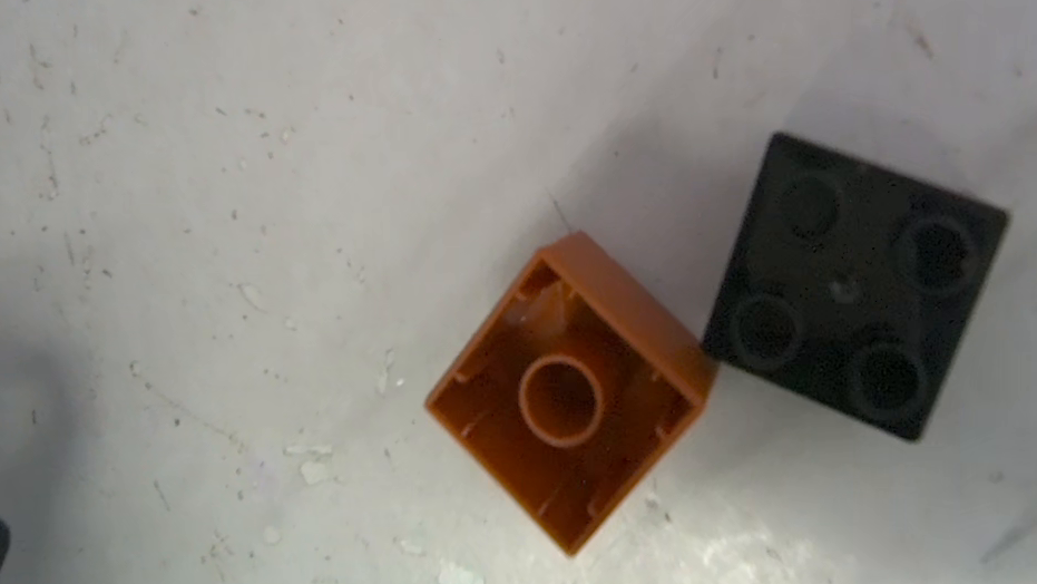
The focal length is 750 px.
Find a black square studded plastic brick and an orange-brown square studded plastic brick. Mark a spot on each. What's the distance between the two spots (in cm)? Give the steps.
Black square studded plastic brick: pixel (860, 260), depth ≈ 10.0 cm
Orange-brown square studded plastic brick: pixel (577, 386), depth ≈ 11.8 cm
Difference in the image plane ≈ 4.2 cm
Depth difference = 11.8 − 10.0 = 1.8 cm
Total distance = √(difference in the image plane² + depth difference²) = √(4.2² + 1.8²) = 4.6 cm
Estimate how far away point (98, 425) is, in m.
0.170
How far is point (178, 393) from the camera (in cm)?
16.3
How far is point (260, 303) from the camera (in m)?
0.154
